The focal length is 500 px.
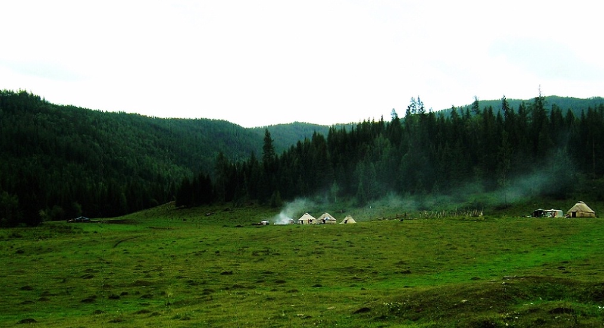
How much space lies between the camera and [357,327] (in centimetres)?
2002

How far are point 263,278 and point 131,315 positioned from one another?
13771mm

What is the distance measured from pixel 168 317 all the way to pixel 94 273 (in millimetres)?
20340

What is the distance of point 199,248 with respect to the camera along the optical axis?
58.7 metres

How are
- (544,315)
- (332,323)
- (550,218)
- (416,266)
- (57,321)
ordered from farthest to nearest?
1. (550,218)
2. (416,266)
3. (57,321)
4. (332,323)
5. (544,315)

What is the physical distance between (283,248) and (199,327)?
33.5 m

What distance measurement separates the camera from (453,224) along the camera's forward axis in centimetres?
7331

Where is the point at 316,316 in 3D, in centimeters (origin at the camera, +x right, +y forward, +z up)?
(70, 2361, -723)

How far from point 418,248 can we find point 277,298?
28.1 m

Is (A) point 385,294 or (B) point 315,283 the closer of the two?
(A) point 385,294

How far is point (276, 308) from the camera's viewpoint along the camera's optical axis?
2694 centimetres

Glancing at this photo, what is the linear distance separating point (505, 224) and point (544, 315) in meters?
58.7

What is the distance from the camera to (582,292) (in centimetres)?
1981

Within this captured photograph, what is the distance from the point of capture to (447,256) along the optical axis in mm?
48500

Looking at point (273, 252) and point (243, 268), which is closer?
point (243, 268)

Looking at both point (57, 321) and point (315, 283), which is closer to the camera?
point (57, 321)

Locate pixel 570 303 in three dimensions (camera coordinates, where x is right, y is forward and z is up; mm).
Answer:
(9841, 18234, -5105)

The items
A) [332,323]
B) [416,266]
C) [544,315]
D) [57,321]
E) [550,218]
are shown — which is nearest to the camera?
[544,315]

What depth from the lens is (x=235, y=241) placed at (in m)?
63.9

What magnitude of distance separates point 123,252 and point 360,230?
32.0 metres

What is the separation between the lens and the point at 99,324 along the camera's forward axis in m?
25.1

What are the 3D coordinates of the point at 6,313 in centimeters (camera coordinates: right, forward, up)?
(-1772, 2986, -897)

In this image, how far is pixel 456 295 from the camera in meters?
21.3
